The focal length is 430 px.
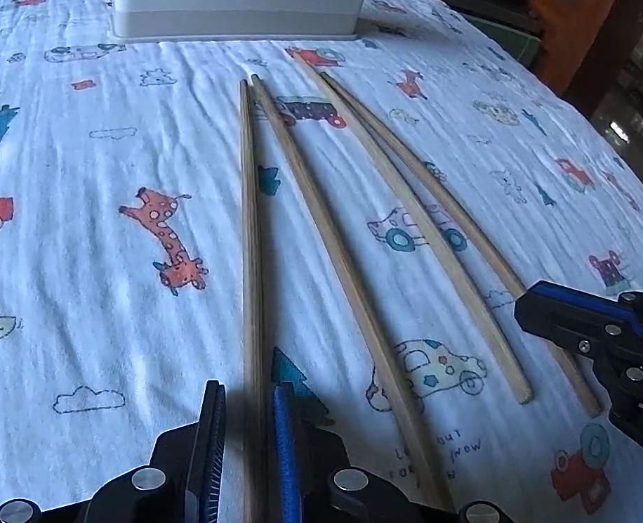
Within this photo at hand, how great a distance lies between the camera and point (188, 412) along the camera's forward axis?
11.8 cm

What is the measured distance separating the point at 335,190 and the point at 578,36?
42.54 inches

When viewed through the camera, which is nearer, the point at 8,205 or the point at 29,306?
the point at 29,306

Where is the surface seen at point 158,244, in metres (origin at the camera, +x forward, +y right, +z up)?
(0.151, -0.059, 0.006)

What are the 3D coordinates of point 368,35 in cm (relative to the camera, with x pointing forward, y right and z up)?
(34.1, 4.7, 19.6)

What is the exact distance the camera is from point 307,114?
227 millimetres

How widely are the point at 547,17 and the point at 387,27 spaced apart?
866 millimetres

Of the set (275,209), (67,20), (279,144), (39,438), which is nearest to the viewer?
(39,438)

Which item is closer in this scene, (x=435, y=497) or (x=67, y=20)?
(x=435, y=497)

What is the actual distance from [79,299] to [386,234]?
0.409 feet

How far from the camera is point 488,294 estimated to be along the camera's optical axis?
183mm

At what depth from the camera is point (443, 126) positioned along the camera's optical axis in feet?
0.865

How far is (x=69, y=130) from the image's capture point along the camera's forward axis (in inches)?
6.92

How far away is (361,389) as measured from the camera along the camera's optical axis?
0.457ft

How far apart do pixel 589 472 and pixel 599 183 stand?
252mm

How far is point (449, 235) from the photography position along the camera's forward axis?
0.198 meters

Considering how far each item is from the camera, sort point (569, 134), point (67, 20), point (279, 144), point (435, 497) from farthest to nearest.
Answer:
1. point (569, 134)
2. point (67, 20)
3. point (279, 144)
4. point (435, 497)

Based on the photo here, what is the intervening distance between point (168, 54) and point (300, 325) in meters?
0.202

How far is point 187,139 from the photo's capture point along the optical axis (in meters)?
0.190

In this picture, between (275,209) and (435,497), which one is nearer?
(435,497)

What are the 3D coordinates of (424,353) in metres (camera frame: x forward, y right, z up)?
(0.153, 0.038, -0.033)

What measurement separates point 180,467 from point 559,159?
1.095ft

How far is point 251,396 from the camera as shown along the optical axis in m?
0.126
